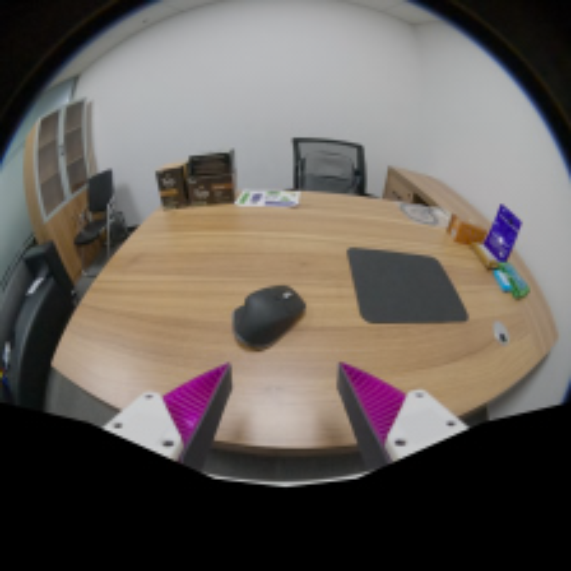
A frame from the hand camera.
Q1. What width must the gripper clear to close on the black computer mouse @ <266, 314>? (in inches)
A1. Close to 2.8 in.

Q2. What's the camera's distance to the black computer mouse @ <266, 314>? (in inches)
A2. It's 11.6 in away.

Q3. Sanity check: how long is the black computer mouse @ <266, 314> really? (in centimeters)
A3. I'd guess 10.6 cm.

